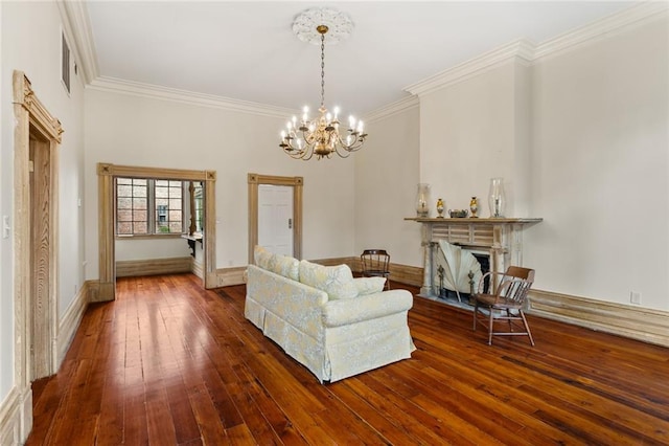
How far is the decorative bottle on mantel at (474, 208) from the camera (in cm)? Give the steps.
Edge pixels: (474, 195), (474, 217)
Real size ≈ 31.8 cm
Apparent size = 217 - 195 = 22 px
Focal length ≈ 340 px
Depth = focal length × real size / apparent size = 340 × 31.8 / 22 = 491.5 cm
